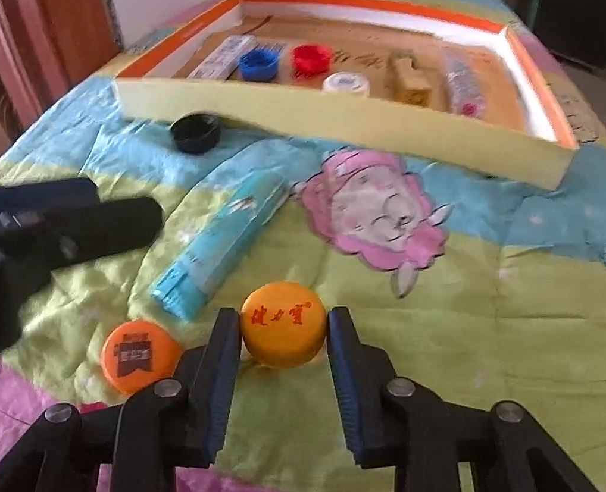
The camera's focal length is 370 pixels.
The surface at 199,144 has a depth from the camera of 196 millimetres.
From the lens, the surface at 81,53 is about 285 millimetres away.
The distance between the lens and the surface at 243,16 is 349 millimetres.
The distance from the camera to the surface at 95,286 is 147 millimetres.
